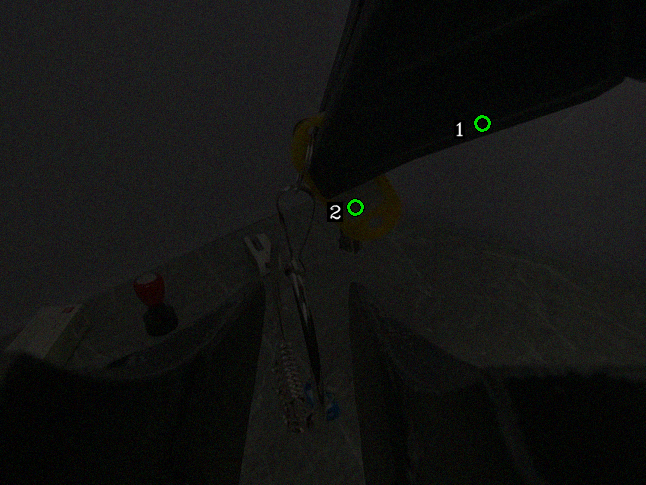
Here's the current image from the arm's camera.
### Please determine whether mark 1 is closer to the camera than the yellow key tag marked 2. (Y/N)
Y

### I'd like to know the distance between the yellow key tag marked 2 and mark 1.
1.8 inches

